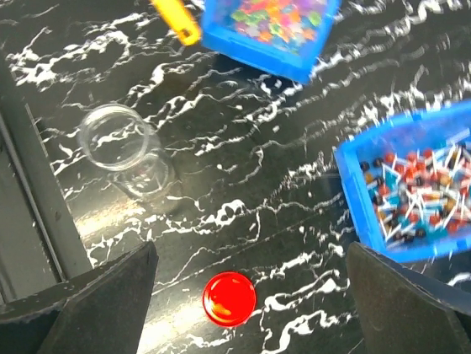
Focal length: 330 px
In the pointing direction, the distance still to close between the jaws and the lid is 9.3 centimeters.
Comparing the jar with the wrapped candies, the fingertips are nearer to the jar.
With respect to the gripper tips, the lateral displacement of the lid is 2.9 centimeters to the left.
